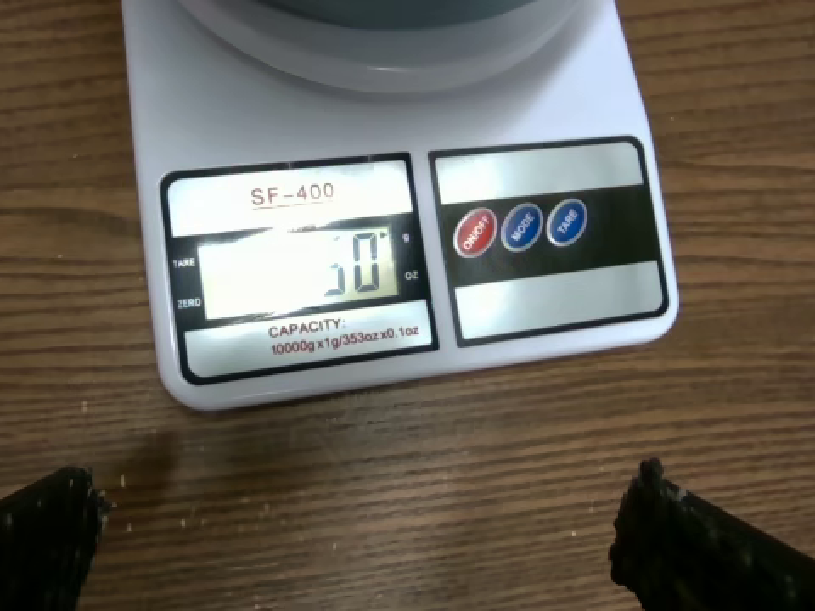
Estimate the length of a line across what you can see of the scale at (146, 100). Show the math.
True span ≈ 15.2 cm
Edge pixels: (139, 209), (652, 143)
Span in pixels = √((652 - 139)² + (209 - 143)²) = 517 px
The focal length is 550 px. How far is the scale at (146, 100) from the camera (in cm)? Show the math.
Depth = focal length · true span / span in pixels = 550 · 15.2 / 517 = 16.2 cm
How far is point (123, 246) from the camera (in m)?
0.16
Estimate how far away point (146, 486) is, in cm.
14.8
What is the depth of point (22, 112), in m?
0.16
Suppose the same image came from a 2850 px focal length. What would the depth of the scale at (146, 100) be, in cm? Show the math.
Depth = focal length · true span / span in pixels = 2850 · 15.2 / 517 = 83.8 cm
